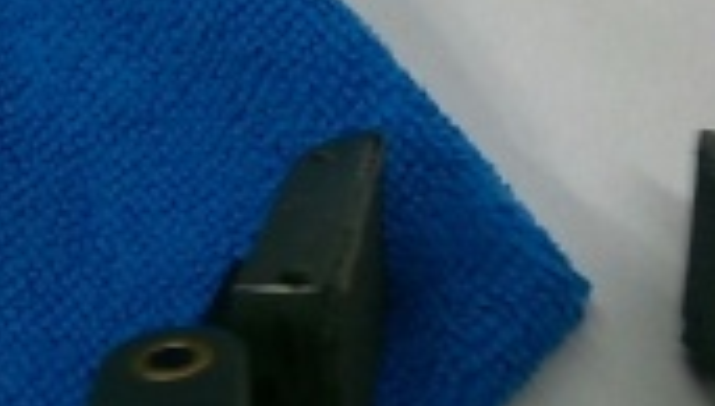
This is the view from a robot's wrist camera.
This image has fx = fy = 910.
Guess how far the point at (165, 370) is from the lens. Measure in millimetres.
70 millimetres
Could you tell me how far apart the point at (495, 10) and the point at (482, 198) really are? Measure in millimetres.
47 millimetres
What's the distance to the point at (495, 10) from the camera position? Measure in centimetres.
13.3 centimetres
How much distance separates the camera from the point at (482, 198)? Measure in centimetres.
9.5 centimetres
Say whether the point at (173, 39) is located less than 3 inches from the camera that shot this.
no
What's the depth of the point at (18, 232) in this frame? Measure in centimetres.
11.5 centimetres
